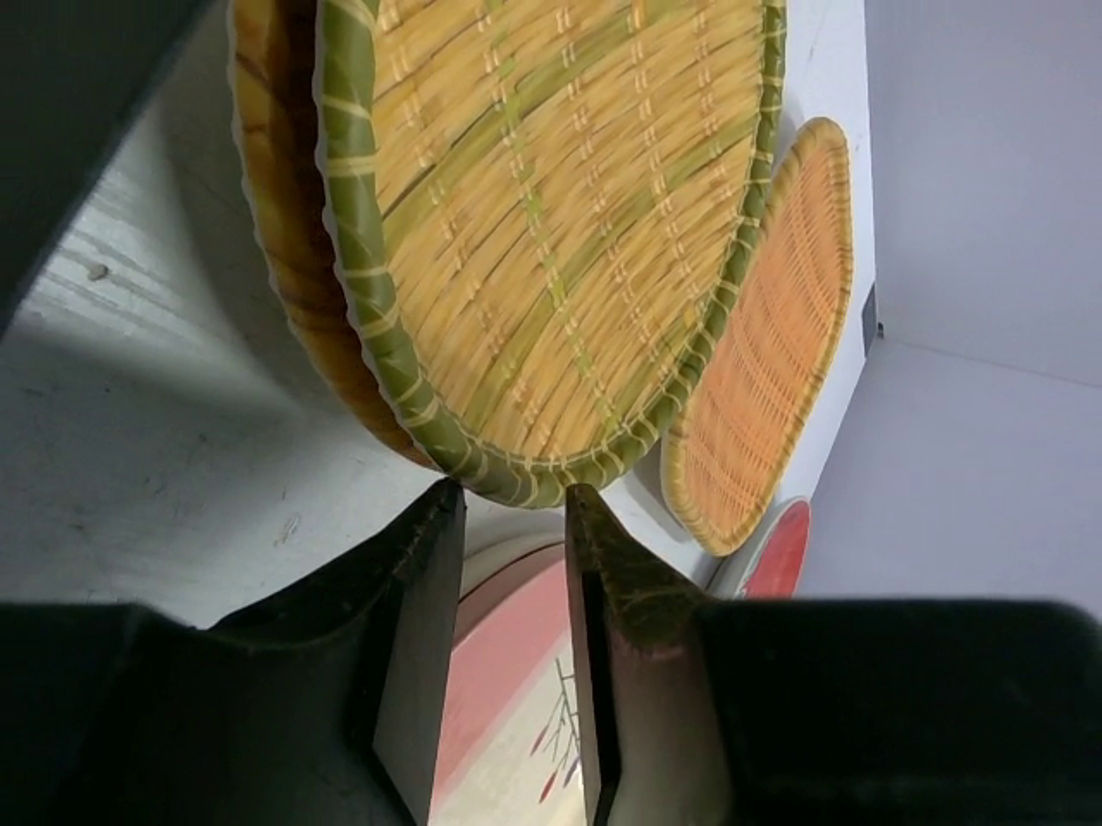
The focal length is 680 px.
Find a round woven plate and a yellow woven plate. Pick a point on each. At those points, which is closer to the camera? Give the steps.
Round woven plate: pixel (729, 448), depth ≈ 37.1 cm
Yellow woven plate: pixel (272, 30), depth ≈ 9.5 cm
Comparison: 9.5 < 37.1
Answer: yellow woven plate
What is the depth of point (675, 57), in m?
0.18
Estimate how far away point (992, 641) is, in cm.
3.2
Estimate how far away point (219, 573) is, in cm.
14.4
